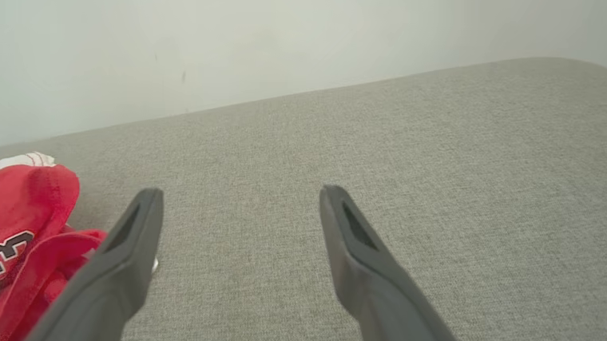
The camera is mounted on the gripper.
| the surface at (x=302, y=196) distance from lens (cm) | 27 |
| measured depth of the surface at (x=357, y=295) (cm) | 8 |
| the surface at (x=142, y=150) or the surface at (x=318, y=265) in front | surface at (x=318, y=265) |
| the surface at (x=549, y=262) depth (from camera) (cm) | 21 |
